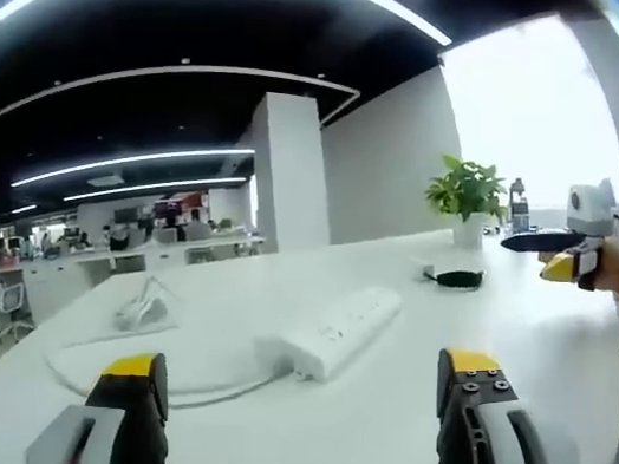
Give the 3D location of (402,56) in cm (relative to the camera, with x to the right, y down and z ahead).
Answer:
(112.1, -207.3, 226.0)

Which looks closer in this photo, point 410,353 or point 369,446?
point 369,446

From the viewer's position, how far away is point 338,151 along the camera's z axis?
12.692ft

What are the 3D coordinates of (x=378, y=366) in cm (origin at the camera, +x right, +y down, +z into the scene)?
(6.8, 12.8, 20.9)

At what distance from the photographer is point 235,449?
0.110m

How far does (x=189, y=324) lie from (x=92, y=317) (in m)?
0.248

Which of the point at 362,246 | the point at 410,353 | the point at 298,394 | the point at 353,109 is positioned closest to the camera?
the point at 298,394

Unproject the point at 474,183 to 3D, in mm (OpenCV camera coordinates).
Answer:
(650, -193, 815)

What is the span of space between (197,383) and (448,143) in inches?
108.98

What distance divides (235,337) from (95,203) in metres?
5.539

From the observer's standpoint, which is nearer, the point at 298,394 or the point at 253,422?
the point at 253,422

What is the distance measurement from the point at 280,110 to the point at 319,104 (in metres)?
0.805

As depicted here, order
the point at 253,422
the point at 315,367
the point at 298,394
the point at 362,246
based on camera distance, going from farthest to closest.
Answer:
the point at 362,246
the point at 315,367
the point at 298,394
the point at 253,422

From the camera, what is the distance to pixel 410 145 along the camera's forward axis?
8.695 ft

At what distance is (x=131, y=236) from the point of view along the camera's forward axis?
235.8 cm

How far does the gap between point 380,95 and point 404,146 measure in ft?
2.818

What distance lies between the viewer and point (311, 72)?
2674 millimetres

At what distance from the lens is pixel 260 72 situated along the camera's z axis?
248.5 centimetres

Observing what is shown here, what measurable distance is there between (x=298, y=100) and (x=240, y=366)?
3480mm

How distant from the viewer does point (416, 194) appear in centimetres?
267.5

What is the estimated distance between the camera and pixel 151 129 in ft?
11.090

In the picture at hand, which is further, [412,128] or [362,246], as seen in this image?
[412,128]

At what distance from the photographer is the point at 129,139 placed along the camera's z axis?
11.259 feet
